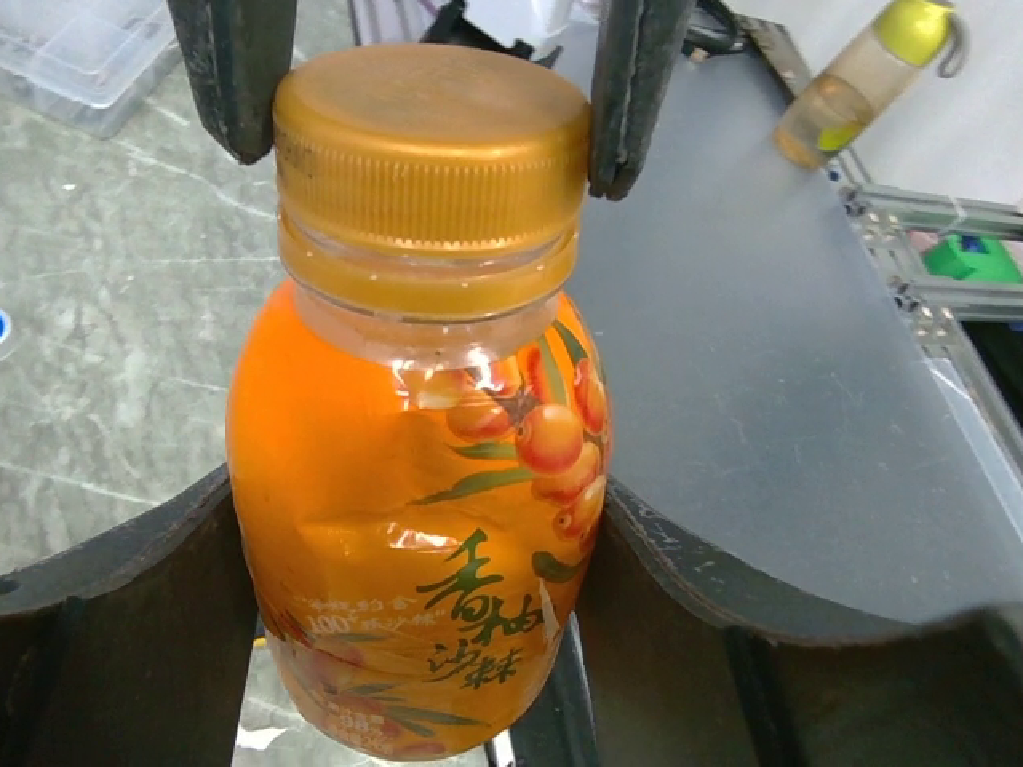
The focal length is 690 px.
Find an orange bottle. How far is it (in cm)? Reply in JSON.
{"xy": [419, 430], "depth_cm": 8.9}
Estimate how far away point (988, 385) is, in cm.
66.2
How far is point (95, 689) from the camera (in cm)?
7.3
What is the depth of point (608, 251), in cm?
57.2
